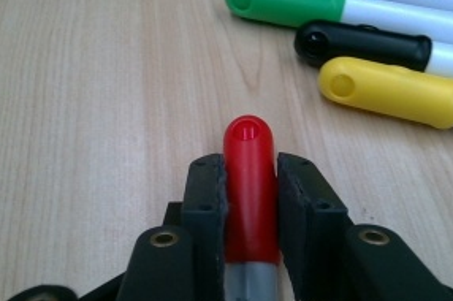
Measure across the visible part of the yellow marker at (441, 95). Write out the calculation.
True size ≈ 1.6 cm
Opposite edges: (435, 125), (445, 77)
Apparent size = √((445 - 435)² + (125 - 77)²) = 49 px
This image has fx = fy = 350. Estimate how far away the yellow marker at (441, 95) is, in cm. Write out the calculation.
Depth = focal length × true size / apparent size = 350 × 1.6 / 49 = 11.4 cm
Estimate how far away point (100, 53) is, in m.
0.14
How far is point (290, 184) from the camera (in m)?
0.08
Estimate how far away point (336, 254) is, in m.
0.07
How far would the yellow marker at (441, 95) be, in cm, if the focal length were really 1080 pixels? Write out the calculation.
Depth = focal length × true size / apparent size = 1080 × 1.6 / 49 = 35.3 cm
